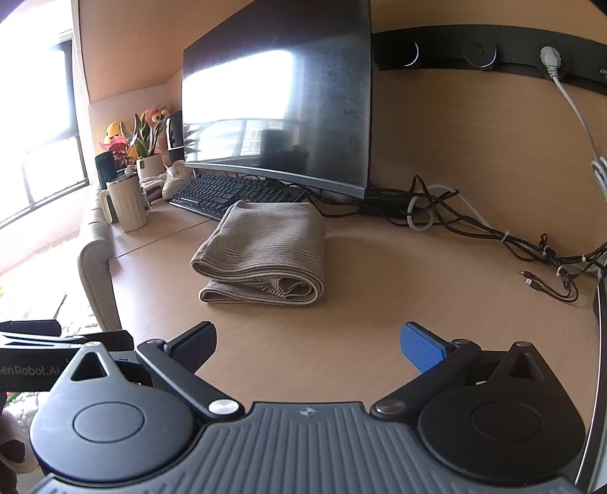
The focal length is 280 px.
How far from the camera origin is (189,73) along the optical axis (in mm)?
699

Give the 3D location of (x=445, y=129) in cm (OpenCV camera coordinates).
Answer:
(26.3, -24.7, 43.0)

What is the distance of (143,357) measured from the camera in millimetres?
73

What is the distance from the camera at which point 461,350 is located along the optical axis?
0.082 m

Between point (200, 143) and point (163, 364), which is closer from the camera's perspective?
point (163, 364)

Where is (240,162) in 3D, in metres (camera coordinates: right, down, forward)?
(-0.144, -0.227, 0.603)

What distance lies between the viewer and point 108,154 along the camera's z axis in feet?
2.019

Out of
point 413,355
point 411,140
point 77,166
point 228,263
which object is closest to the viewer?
point 413,355

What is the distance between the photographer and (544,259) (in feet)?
1.098

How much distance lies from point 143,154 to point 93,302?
95.3 centimetres

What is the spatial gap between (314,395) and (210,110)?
0.721 m

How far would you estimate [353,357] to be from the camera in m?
0.254

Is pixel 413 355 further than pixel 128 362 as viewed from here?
Yes

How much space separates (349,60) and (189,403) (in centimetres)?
43.6

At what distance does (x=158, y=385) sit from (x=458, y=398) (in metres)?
0.081

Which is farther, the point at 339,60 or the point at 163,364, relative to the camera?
the point at 339,60

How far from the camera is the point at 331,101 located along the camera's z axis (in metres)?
0.380

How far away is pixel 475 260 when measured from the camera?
37.8 cm

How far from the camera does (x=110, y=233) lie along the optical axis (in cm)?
61.9

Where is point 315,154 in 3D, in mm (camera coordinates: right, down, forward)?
(20, -177, 437)

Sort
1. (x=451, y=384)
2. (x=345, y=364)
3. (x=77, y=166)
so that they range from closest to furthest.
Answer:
(x=451, y=384)
(x=345, y=364)
(x=77, y=166)

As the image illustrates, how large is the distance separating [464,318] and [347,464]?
0.976 feet

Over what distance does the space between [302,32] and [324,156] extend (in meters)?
0.240
